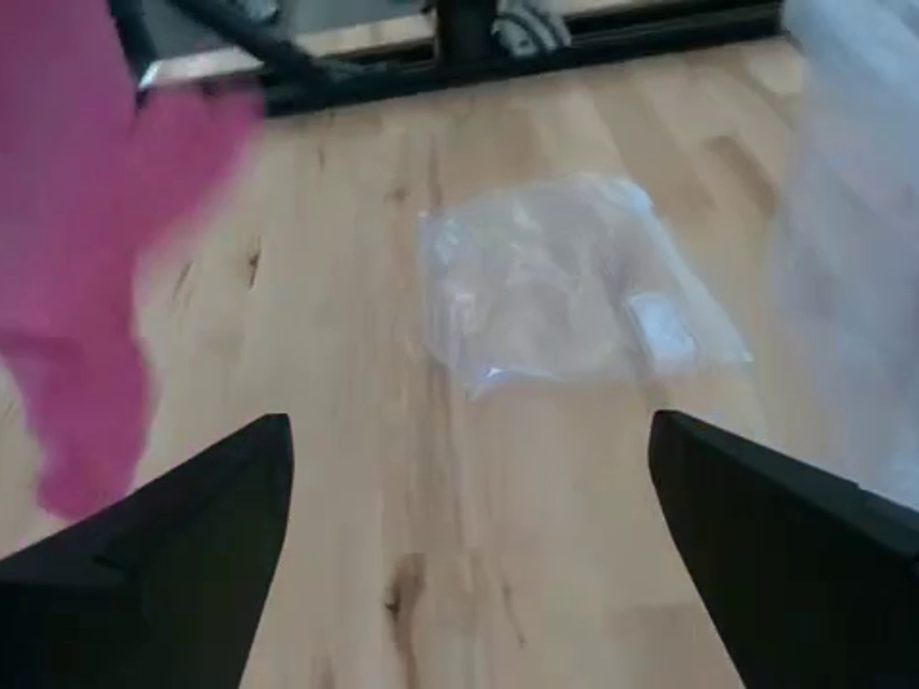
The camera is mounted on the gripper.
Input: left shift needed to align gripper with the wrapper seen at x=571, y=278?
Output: no
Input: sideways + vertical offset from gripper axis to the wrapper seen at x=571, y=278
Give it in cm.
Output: right by 8.1 centimeters and down by 3.9 centimeters
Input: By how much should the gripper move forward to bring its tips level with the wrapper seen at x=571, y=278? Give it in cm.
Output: 26.6 centimeters
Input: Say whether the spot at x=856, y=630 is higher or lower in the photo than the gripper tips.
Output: lower
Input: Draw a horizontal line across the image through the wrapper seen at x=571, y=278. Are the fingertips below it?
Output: yes
